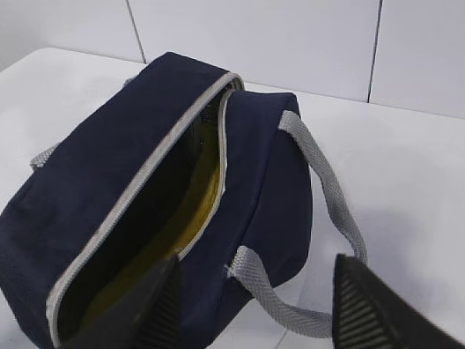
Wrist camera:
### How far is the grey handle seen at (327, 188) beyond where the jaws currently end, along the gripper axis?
roughly 185 millimetres

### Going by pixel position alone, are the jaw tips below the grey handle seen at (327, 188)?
yes

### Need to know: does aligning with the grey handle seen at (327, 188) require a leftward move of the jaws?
no

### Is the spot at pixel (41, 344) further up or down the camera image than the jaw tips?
down

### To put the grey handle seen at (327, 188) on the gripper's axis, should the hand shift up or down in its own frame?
down

